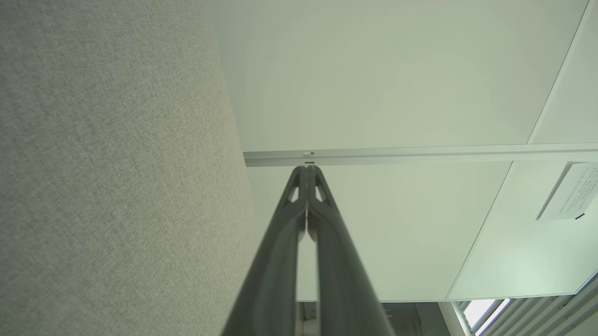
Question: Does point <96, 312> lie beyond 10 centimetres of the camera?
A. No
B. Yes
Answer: B

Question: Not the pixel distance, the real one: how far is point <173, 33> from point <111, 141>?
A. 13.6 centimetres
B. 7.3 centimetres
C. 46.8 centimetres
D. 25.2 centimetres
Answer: A

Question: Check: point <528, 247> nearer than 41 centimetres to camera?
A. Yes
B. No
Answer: B

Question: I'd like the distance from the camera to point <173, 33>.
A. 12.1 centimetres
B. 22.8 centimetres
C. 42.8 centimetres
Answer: B

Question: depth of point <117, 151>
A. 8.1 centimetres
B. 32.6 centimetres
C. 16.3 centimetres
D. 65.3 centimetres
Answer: C

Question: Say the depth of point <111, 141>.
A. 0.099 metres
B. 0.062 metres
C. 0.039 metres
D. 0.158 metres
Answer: D

